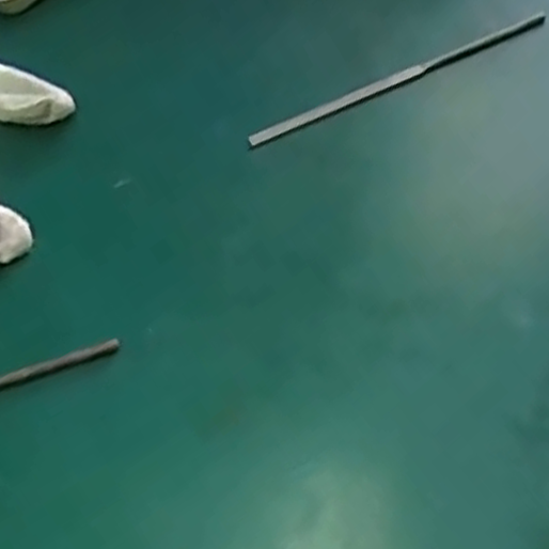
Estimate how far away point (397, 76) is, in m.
0.331
